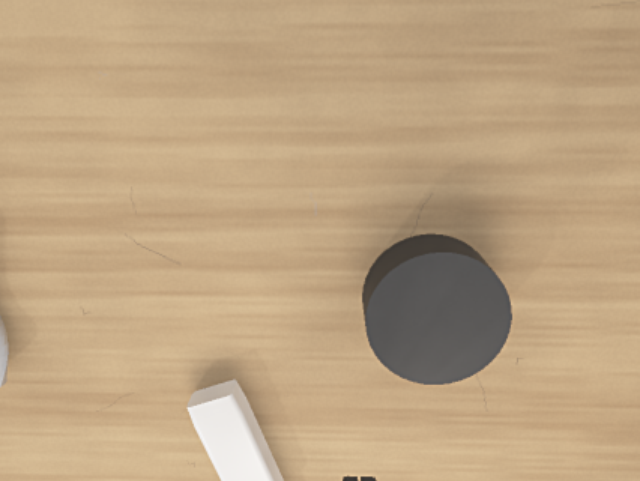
Q: Depth to the plug at <242, 459>, please.
A: 15.2 cm.
Q: How far does the cap at <434, 310> lie from the point of view of this shot?
A: Approximately 13.0 cm.
Q: Kindly provide the distance between the cap at <434, 310> and the plug at <242, 459>.
A: ~7.0 cm
